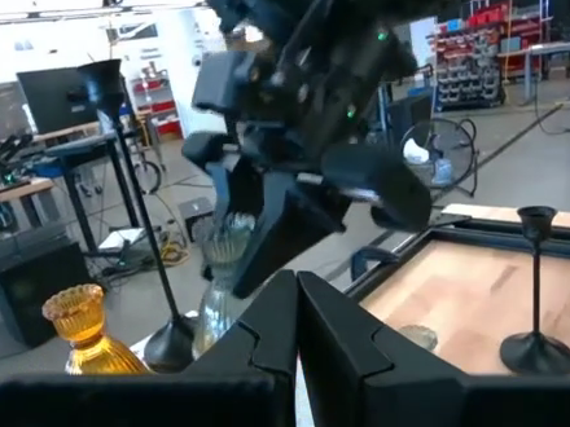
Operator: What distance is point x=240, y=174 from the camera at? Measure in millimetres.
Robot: 288
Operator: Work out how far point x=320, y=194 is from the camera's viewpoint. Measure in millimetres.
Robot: 243
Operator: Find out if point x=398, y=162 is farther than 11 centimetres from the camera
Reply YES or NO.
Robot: YES
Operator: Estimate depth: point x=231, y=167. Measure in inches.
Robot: 11.3
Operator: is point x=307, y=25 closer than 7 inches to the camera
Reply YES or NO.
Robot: NO
